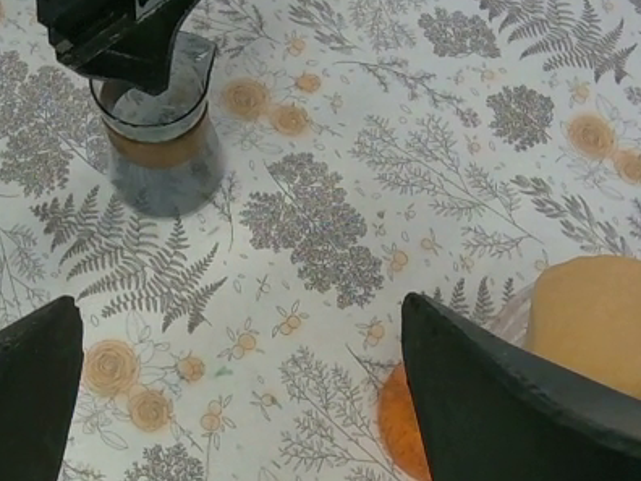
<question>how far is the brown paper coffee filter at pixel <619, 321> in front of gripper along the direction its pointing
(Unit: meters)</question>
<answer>roughly 0.059 meters</answer>
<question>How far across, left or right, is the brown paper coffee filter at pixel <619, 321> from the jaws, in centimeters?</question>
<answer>right 15.8 centimeters</answer>
